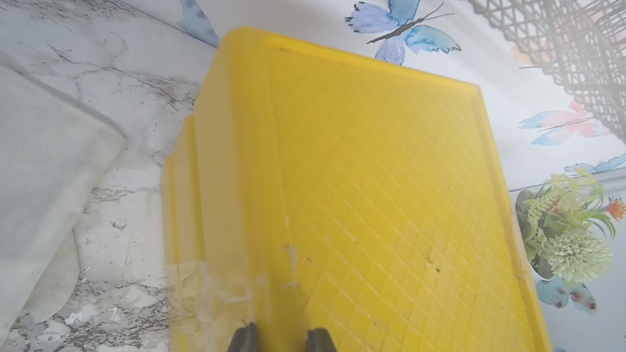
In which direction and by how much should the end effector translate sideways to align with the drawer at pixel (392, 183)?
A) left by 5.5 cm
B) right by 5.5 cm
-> B
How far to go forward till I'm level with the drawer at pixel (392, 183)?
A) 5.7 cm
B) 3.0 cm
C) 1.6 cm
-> A
